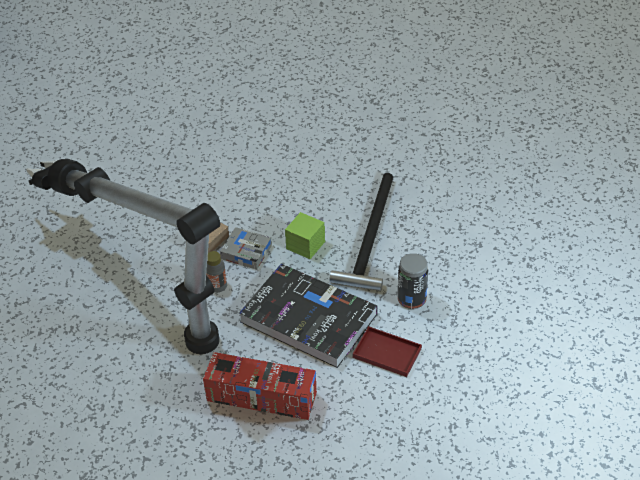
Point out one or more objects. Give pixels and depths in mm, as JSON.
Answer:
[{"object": "block", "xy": [305, 235], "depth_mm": 2430}, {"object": "box", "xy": [246, 248], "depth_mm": 2458}]

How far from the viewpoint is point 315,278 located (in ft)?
7.83

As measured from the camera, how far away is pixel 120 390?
88.07 inches

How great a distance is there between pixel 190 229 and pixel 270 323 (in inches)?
15.36

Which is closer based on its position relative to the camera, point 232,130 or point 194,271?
point 194,271

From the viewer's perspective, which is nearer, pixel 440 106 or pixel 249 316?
pixel 249 316

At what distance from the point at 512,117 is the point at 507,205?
30.8cm

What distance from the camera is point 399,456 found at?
2114 mm

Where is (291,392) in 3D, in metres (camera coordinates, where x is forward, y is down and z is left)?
(2.132, 0.285, 0.053)

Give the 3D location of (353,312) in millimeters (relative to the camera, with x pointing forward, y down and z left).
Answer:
(2320, 148, -68)

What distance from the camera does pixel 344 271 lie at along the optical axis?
2.44m

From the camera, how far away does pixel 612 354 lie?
2265mm

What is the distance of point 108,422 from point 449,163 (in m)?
1.01

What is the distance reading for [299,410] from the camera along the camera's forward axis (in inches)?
85.01

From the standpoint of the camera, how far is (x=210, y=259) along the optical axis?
2351 mm

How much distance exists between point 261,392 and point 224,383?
0.07 metres

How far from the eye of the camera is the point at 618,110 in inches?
109.50

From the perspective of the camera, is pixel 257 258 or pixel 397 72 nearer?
pixel 257 258
